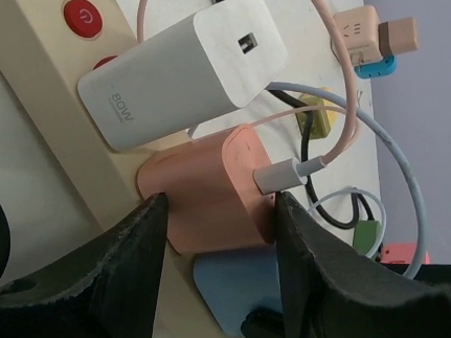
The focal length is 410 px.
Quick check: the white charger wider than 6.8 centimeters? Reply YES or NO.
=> NO
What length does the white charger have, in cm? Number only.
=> 7
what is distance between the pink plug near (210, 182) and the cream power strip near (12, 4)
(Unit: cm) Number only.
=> 9
